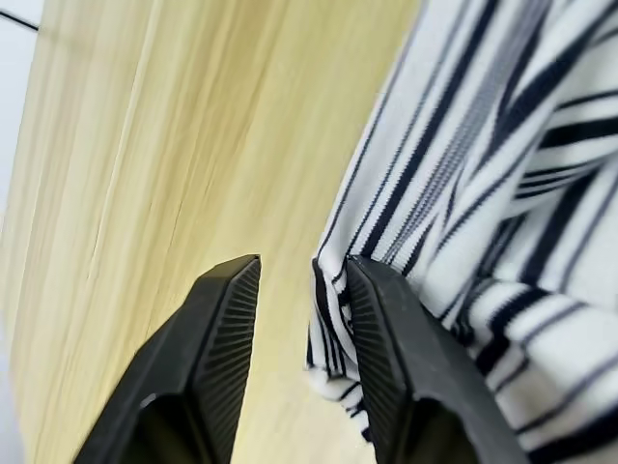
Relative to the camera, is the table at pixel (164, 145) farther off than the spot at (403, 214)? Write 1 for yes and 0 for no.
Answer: 1
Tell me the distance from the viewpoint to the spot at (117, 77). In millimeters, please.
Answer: approximately 246mm
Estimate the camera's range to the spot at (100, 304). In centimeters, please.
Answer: approximately 23.5cm
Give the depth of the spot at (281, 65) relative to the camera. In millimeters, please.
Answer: approximately 127mm
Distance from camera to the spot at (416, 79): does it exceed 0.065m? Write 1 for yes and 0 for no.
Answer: 1
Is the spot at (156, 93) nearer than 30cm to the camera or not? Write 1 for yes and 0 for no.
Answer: 1
